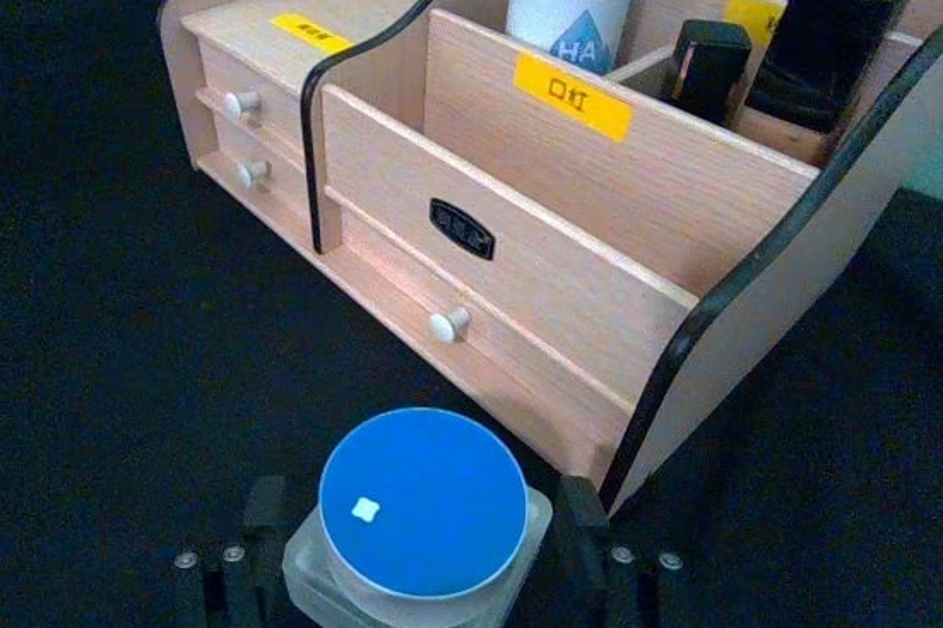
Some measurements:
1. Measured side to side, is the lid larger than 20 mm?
yes
